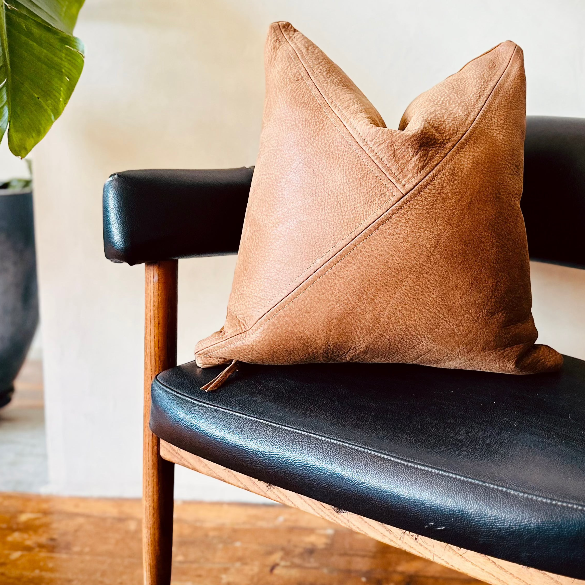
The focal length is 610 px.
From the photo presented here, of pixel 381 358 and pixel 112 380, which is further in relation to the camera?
pixel 112 380

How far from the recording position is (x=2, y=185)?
1.63 meters

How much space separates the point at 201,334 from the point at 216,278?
0.42 ft

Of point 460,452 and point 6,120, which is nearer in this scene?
point 460,452

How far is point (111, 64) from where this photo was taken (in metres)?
1.18

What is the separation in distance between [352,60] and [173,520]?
0.92 metres

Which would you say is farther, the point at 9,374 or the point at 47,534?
the point at 9,374

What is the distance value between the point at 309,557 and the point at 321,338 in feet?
1.98

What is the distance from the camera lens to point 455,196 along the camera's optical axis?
2.32 feet

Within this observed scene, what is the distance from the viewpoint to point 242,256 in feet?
2.57

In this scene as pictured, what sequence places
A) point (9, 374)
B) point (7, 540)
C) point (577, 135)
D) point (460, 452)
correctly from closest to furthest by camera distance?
point (460, 452), point (577, 135), point (7, 540), point (9, 374)

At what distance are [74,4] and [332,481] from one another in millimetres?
898

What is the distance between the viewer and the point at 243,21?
1.15 metres

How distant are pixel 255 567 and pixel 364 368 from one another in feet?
1.78

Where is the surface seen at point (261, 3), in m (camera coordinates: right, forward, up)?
(-0.06, 1.14, 0.54)

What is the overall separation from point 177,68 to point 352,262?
2.22 feet

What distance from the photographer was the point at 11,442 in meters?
1.52

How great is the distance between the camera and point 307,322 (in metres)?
0.73

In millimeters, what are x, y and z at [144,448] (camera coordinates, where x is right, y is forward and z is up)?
(-201, 818, -212)

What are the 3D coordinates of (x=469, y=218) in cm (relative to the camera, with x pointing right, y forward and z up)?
(21, 71, 9)

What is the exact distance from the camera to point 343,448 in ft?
2.02

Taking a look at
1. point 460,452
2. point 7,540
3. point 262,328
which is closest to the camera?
point 460,452

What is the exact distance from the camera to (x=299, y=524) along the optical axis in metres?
1.25
